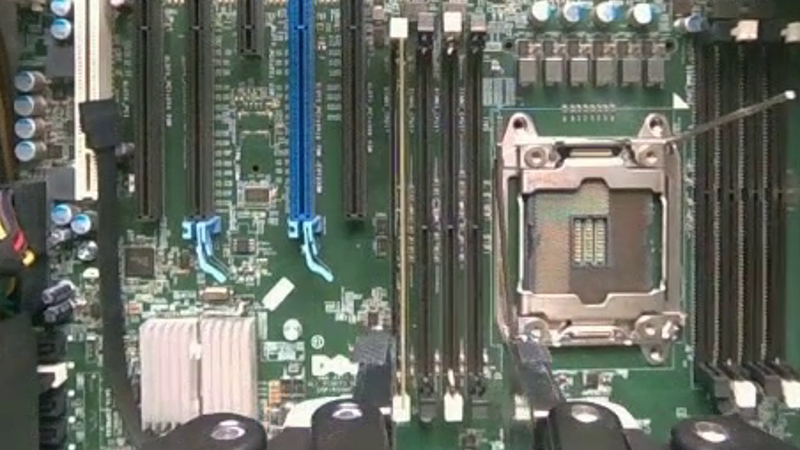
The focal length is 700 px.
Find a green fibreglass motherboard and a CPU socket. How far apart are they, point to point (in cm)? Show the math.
Green fibreglass motherboard: pixel (330, 68), depth ≈ 28.5 cm
CPU socket: pixel (590, 206), depth ≈ 28.5 cm
Gap across the image ≈ 12.0 cm
Depth gap = 28.5 − 28.5 = 0.0 cm
Distance = √(gap across the image² + depth gap²) = √(12.0² + 0.0²) = 12.0 cm
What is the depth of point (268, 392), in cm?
28.4
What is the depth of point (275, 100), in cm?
28.4
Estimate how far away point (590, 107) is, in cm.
28.7
